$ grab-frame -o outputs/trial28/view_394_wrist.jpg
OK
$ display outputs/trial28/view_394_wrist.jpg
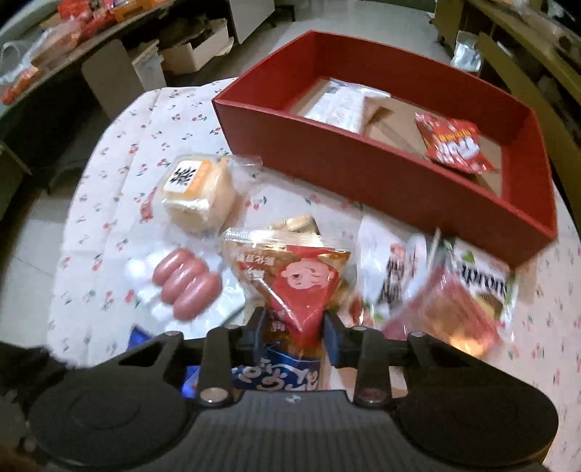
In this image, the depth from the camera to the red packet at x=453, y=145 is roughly 21.6 cm.
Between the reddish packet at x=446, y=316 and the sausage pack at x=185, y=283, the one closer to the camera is the reddish packet.
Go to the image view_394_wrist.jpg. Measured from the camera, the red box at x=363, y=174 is 18.5 cm away.
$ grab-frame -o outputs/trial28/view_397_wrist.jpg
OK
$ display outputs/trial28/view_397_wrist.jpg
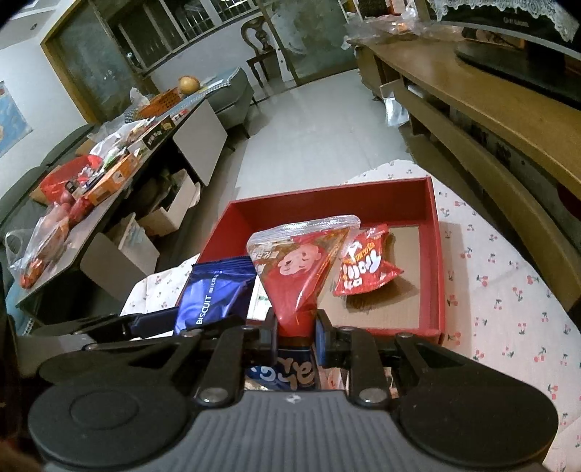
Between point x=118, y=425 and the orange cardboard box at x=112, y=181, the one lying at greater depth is the orange cardboard box at x=112, y=181.
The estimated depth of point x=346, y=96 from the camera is 153.0 cm.
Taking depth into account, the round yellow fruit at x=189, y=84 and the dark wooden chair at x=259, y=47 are 201.9 cm apart.
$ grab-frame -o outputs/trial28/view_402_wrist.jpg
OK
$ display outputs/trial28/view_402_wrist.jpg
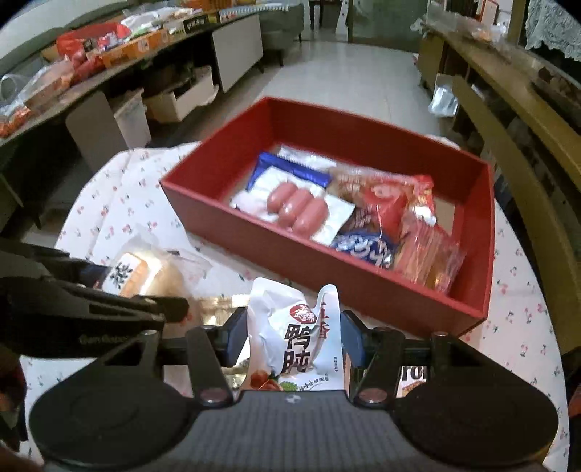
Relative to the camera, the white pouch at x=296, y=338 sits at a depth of 13.5 cm.
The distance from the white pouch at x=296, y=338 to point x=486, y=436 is 10.8 cm.
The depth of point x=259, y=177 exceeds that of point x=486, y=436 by 21.9 cm.
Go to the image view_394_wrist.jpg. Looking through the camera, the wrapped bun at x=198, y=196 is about 18.4 cm away.
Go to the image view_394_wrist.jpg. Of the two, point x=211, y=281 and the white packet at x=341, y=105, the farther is the white packet at x=341, y=105.
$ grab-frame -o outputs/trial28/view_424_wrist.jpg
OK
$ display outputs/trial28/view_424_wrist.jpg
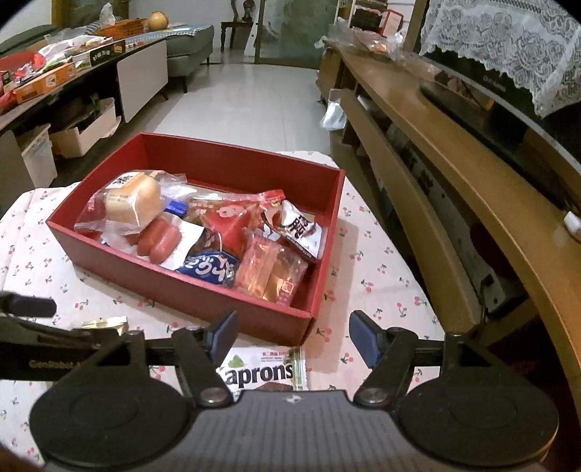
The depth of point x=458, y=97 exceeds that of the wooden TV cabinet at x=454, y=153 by 27.6 cm.
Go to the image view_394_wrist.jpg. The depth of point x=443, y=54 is 89.8 cm.
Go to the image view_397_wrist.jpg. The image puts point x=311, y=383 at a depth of 12.0 cm.
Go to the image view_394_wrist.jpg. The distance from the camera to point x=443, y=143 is 22.1 cm.
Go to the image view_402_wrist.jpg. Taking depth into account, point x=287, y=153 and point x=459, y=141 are 61.5 cm apart.
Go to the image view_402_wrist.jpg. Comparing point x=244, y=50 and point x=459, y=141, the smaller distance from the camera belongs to point x=459, y=141.
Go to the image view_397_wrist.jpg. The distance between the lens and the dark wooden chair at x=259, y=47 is 275.3 cm.
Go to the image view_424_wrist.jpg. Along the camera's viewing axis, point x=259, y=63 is 202.0 cm out.
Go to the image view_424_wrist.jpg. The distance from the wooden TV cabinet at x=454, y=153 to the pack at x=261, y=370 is 32.7 cm.
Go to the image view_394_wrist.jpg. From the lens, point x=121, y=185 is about 25.2 cm away.
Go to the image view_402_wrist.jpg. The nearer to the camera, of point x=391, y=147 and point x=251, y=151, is point x=391, y=147.
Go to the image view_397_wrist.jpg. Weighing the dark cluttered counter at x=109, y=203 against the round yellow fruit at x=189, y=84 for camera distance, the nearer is the dark cluttered counter.
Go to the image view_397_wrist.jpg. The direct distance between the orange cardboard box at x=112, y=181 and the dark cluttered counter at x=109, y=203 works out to 7.0 cm.
